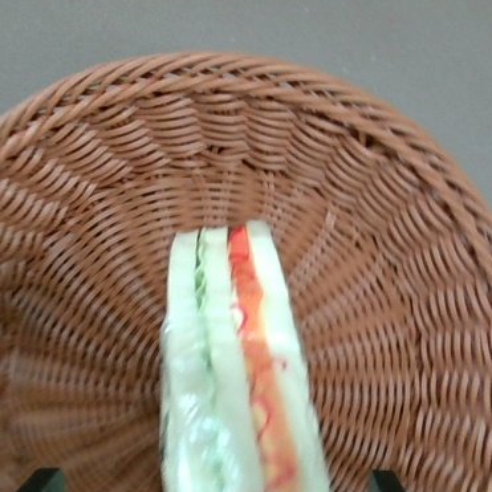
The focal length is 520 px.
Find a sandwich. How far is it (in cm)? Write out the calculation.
Location: (240, 401)
Endpoints: (160, 419), (310, 395)
Apparent size = √((310 − 160)² + (419 − 395)²) = 152 px
Physical size ≈ 5.6 cm
Depth = focal length × physical size ÷ apparent size = 520 × 5.6 ÷ 152 = 19.2 cm
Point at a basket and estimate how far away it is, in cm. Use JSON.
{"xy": [16, 253], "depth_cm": 24.8}
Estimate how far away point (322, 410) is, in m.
0.273
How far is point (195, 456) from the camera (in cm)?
16.7
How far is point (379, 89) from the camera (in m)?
0.270
